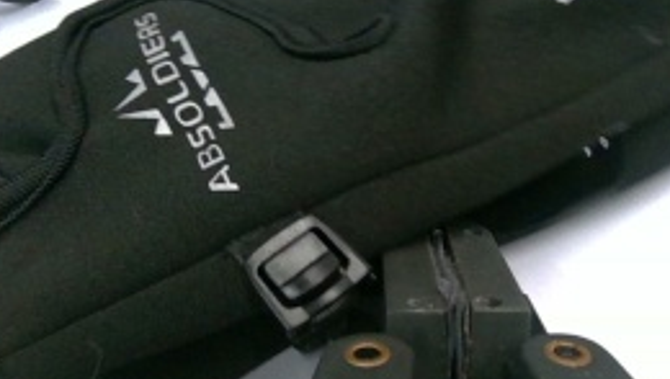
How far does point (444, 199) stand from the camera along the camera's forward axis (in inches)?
3.59

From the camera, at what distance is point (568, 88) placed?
9.7cm

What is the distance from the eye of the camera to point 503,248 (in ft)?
0.329

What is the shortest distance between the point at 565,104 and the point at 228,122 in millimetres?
58

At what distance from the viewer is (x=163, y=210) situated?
0.089 m

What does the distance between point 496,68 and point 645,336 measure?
5.8 centimetres

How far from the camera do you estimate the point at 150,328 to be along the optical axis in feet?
0.281

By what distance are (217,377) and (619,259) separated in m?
0.082

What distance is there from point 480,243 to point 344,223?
0.072 feet

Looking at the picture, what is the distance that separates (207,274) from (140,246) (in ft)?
0.036

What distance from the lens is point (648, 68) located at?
0.098 metres

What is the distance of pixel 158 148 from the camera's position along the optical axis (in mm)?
97

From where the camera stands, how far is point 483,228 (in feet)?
0.301

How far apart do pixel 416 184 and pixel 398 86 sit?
0.057 ft

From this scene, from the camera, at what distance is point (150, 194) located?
91 mm

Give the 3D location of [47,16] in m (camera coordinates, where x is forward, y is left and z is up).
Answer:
(0.191, 0.091, 0.055)

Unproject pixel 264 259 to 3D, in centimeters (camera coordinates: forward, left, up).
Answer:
(8.5, 1.0, -1.1)

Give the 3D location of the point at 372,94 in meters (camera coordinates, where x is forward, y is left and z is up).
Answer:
(0.099, -0.007, 0.016)
